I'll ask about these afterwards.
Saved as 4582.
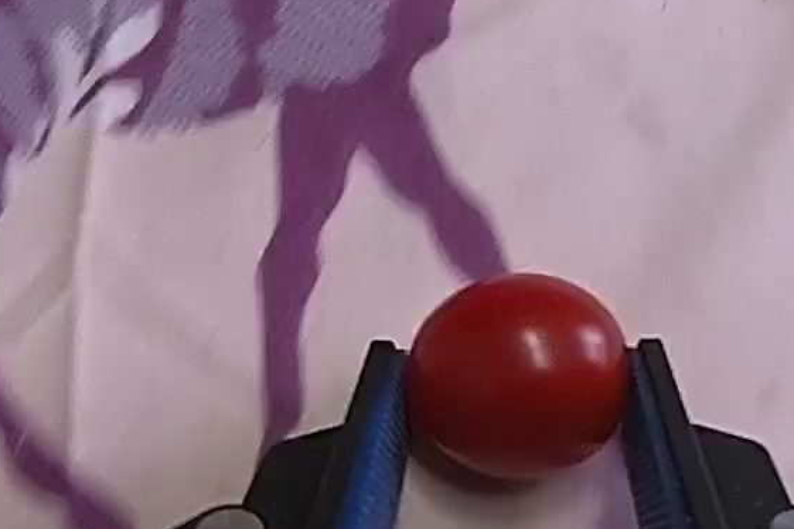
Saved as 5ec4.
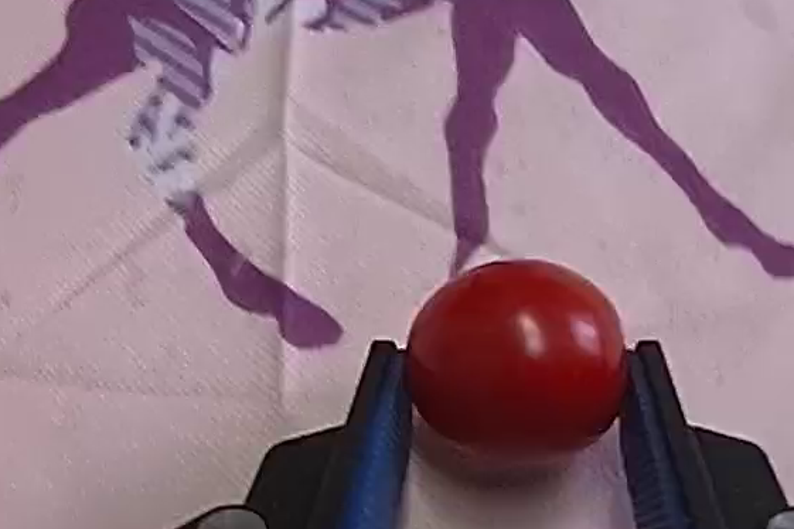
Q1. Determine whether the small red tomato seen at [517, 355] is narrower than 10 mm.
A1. no

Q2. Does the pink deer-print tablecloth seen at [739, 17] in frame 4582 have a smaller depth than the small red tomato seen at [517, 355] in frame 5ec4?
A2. no

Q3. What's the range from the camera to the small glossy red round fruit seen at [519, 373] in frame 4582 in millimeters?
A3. 108 mm

